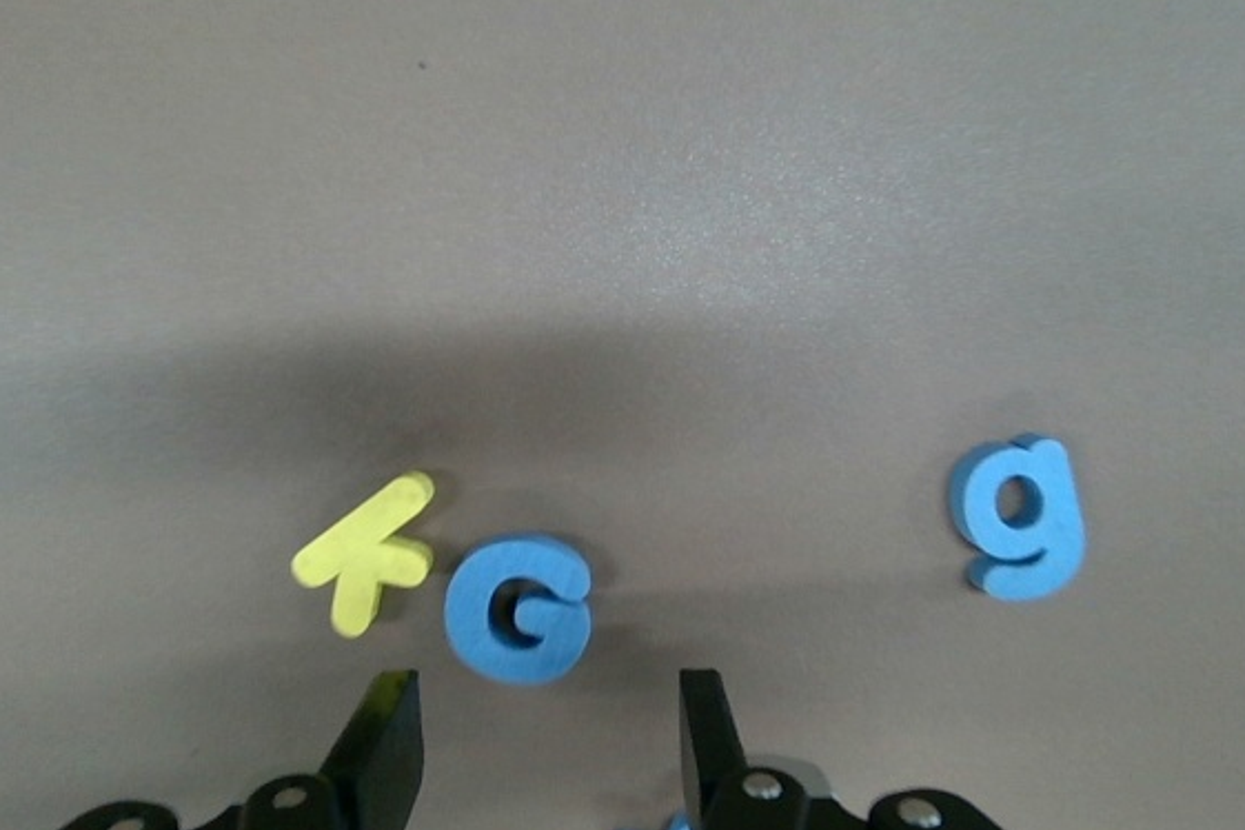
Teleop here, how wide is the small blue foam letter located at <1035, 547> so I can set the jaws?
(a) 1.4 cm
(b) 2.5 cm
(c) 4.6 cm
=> b
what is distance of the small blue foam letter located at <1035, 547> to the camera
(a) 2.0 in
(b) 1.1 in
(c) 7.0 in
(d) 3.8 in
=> c
